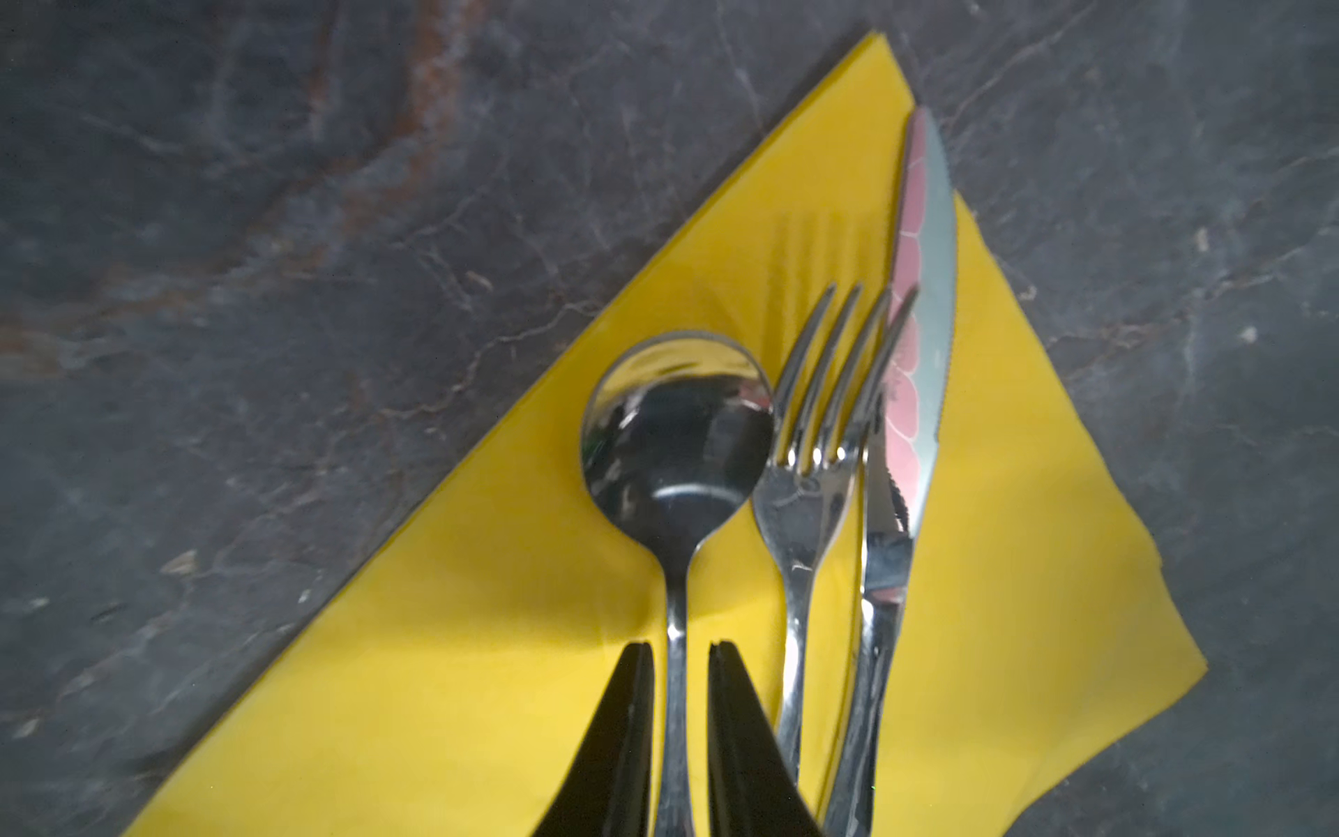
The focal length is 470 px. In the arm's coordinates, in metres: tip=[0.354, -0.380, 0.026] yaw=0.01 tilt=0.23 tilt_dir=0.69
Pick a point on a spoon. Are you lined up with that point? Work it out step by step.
Spoon: at (676, 428)
Spot straight below the gripper: (665, 634)
Offset right in the image ≈ 0.000 m
Offset up in the image ≈ 0.049 m
Image right, in the arm's axes = (cos(yaw), sin(yaw)) = (cos(0.01), sin(0.01)) = (1.000, 0.010)
Image up, in the arm's axes = (-sin(yaw), cos(yaw)) = (-0.010, 1.000)
Move = offset right × image right + offset up × image up = 0.000 × (1.000, 0.010) + 0.049 × (-0.010, 1.000) = (0.000, 0.049) m
New position = tip + move = (0.354, -0.380) + (0.000, 0.049) = (0.354, -0.331) m
Distance to move = √(0.000² + 0.049²) = 0.049 m
Lined up (within 0.02 m)? 0.049 ≥ 0.02, so no
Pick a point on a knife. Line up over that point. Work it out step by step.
Knife: at (899, 446)
Spot straight below the gripper: (665, 634)
Offset right in the image ≈ 0.049 m
Offset up in the image ≈ 0.040 m
Image right, in the arm's axes = (cos(yaw), sin(yaw)) = (cos(0.01), sin(0.01)) = (1.000, 0.010)
Image up, in the arm's axes = (-sin(yaw), cos(yaw)) = (-0.010, 1.000)
Move = offset right × image right + offset up × image up = 0.049 × (1.000, 0.010) + 0.040 × (-0.010, 1.000) = (0.049, 0.040) m
New position = tip + move = (0.354, -0.380) + (0.049, 0.040) = (0.403, -0.340) m
Distance to move = √(0.049² + 0.040²) = 0.063 m
Already lined up (within 0.02 m)? 0.063 ≥ 0.02, so no
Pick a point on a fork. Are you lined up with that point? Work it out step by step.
Fork: at (802, 492)
Spot straight below the gripper: (665, 634)
Offset right in the image ≈ 0.029 m
Offset up in the image ≈ 0.031 m
Image right, in the arm's axes = (cos(yaw), sin(yaw)) = (cos(0.01), sin(0.01)) = (1.000, 0.010)
Image up, in the arm's axes = (-sin(yaw), cos(yaw)) = (-0.010, 1.000)
Move = offset right × image right + offset up × image up = 0.029 × (1.000, 0.010) + 0.031 × (-0.010, 1.000) = (0.029, 0.031) m
New position = tip + move = (0.354, -0.380) + (0.029, 0.031) = (0.383, -0.349) m
Distance to move = √(0.029² + 0.031²) = 0.042 m
Lined up (within 0.02 m)? 0.042 ≥ 0.02, so no
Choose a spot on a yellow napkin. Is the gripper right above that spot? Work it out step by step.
Yellow napkin: at (411, 725)
Spot straight below the gripper: (665, 634)
Offset right in the image ≈ -0.055 m
Offset up in the image ≈ -0.016 m
Image right, in the arm's axes = (cos(yaw), sin(yaw)) = (cos(0.01), sin(0.01)) = (1.000, 0.010)
Image up, in the arm's axes = (-sin(yaw), cos(yaw)) = (-0.010, 1.000)
Move = offset right × image right + offset up × image up = -0.055 × (1.000, 0.010) + (-0.016) × (-0.010, 1.000) = (-0.055, -0.017) m
New position = tip + move = (0.354, -0.380) + (-0.055, -0.017) = (0.299, -0.397) m
Distance to move = √((-0.055)² + (-0.017)²) = 0.058 m
Lined up (within 0.02 m)? 0.058 ≥ 0.02, so no
